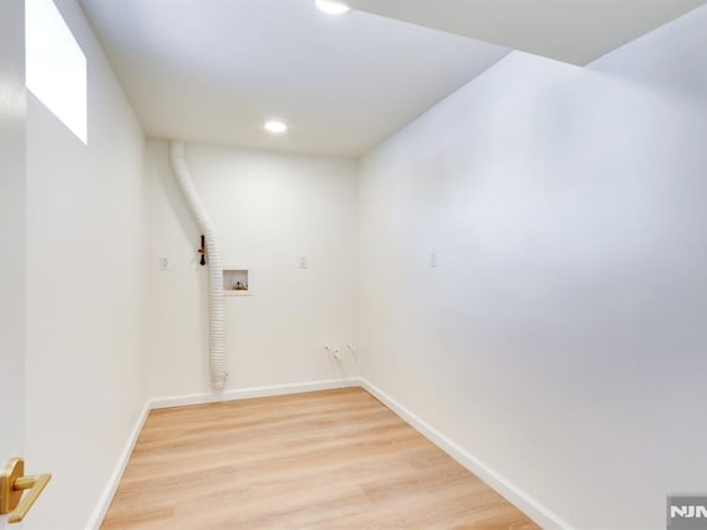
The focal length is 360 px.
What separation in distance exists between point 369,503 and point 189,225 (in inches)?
103

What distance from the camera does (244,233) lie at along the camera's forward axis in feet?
11.1

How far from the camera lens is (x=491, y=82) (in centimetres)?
206

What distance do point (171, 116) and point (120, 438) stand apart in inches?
86.9

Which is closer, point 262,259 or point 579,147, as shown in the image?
point 579,147

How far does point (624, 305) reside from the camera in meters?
1.42

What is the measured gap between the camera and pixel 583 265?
1566 millimetres

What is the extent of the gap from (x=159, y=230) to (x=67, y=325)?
197 cm

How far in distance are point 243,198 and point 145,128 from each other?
947 mm

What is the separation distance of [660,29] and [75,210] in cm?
232

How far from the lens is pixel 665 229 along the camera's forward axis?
129 cm

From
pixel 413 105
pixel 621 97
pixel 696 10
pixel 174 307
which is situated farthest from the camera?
pixel 174 307

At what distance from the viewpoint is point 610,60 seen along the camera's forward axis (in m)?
1.46

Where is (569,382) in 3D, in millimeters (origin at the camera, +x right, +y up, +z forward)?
(977, -533, 1632)

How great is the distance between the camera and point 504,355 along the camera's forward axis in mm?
1966

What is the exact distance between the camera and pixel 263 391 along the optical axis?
3.43 meters

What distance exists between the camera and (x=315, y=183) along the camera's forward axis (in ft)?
11.9

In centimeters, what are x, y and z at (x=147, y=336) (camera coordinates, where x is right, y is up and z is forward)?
(-176, -61, 302)

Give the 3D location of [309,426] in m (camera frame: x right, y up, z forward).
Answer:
(-0.35, -1.27, 2.80)

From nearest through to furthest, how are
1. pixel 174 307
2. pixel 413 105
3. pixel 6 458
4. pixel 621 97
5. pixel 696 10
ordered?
1. pixel 6 458
2. pixel 696 10
3. pixel 621 97
4. pixel 413 105
5. pixel 174 307

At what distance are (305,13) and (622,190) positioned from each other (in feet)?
4.98

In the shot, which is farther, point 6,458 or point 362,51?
point 362,51

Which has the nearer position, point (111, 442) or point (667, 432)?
point (667, 432)
